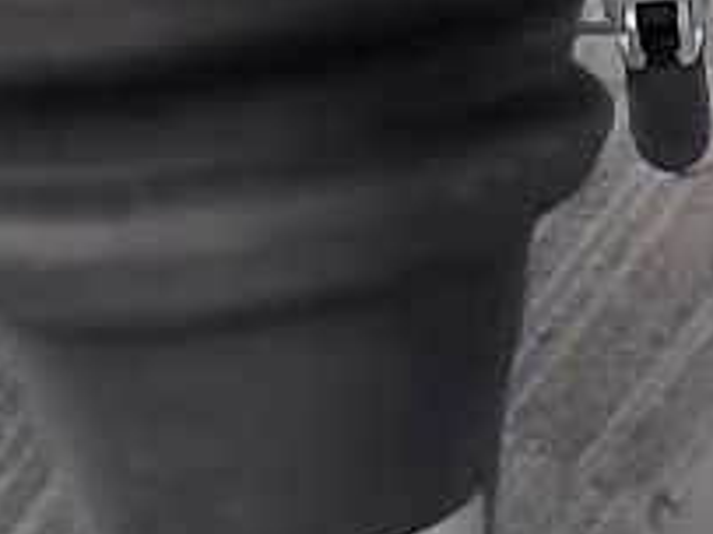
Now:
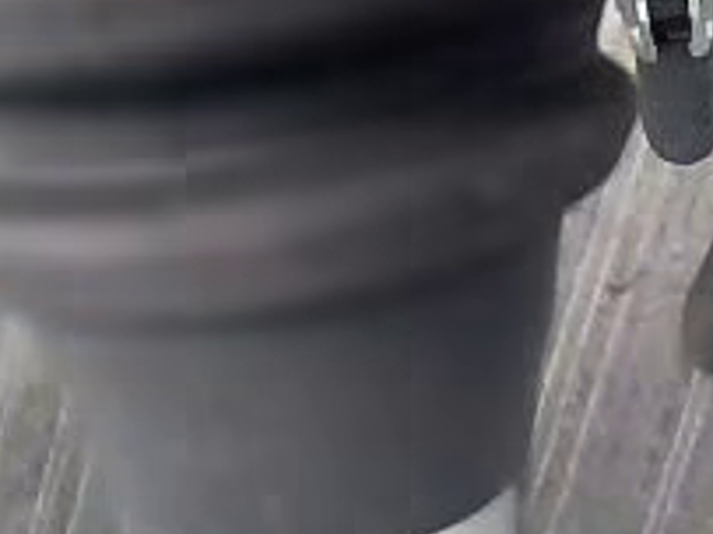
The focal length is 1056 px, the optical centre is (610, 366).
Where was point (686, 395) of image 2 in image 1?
[708, 297]
